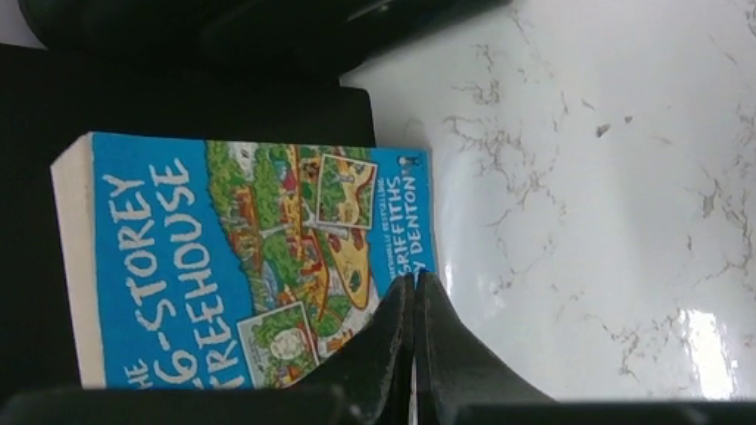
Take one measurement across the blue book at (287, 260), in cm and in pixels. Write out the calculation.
Real size ≈ 20.3 cm
Edge pixels: (65, 260), (434, 260)
Size in pixels = 434 − 65 = 369 px
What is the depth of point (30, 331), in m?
0.23
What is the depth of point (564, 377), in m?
0.33
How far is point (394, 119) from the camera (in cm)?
38.7
